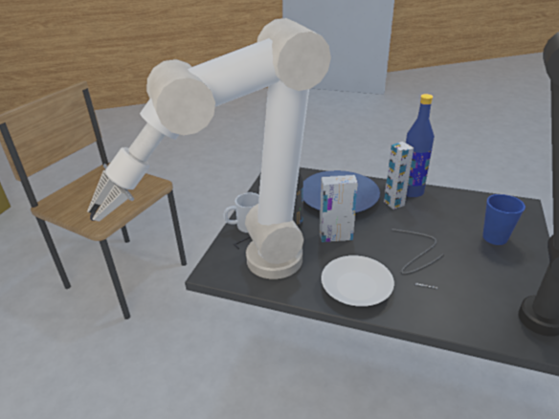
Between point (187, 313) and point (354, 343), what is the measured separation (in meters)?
0.71

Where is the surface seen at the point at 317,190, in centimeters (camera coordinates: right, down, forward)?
(11.7, -5.8, 140.8)

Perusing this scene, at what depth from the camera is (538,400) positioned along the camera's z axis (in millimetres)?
1583

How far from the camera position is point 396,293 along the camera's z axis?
3.455 feet

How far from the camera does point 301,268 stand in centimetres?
113.0

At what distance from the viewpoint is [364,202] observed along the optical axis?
1.34 m

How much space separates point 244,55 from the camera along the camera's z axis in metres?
0.83

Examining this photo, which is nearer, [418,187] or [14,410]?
[418,187]

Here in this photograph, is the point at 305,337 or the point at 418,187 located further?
the point at 305,337

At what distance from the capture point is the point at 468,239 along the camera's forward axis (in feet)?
3.95

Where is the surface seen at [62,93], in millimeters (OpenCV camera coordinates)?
(-868, -465, 1803)

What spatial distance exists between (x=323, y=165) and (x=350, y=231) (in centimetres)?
179.4

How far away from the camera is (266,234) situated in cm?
102.9

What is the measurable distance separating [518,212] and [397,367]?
0.84 meters

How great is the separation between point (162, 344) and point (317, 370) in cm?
62.3

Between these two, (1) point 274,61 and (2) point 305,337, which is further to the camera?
(2) point 305,337

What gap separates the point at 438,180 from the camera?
2763mm
